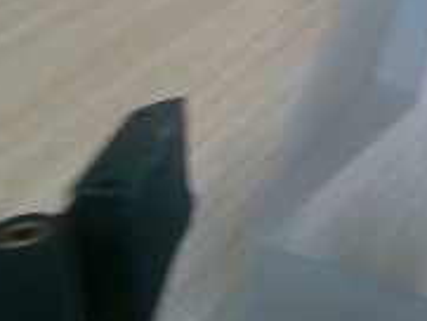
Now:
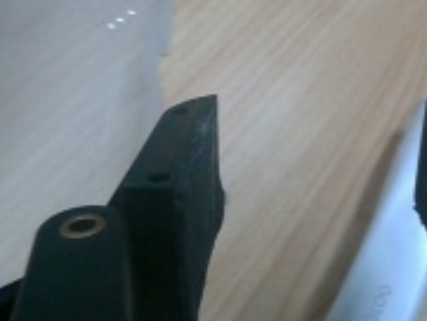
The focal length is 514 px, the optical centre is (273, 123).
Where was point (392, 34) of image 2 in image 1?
out of view
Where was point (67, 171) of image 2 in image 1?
[278, 160]
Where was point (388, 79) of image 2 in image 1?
out of view
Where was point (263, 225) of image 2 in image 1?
out of view
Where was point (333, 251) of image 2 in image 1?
out of view
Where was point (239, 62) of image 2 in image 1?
out of view
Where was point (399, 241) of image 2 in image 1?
out of view
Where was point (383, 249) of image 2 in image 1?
out of view
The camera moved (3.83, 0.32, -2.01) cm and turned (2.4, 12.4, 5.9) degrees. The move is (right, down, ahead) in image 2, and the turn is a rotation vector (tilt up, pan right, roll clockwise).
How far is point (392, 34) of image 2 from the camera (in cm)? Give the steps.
In image 1: out of view, so can't triangulate
Estimated depth ≈ 20.5 cm
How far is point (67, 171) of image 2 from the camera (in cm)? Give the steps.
In image 1: (278, 160)
Lens distortion: small
With the camera's turn undone = (278, 160) rotated by (-2.4, -12.4, -5.9) degrees = (170, 188)
Shift in x = 170 − 67 = 103 px
Pixels from centre = 170 − 273 = -103 px
Depth = (focal length × move right − pixels from centre × move ahead) / shift = (514 × 3.83 − (-103) × (-2.01)) / 103 = (1968.62 − 207.03) / 103 = 1761.59 / 103 = 17.1 cm
